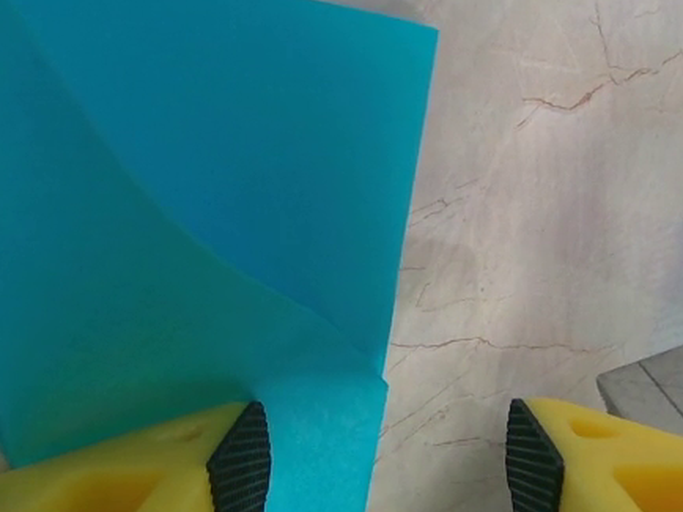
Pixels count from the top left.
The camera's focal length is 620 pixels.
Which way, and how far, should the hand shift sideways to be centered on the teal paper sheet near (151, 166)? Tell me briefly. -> 0.027 m left.
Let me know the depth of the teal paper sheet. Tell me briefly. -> Close to 0.071 m.
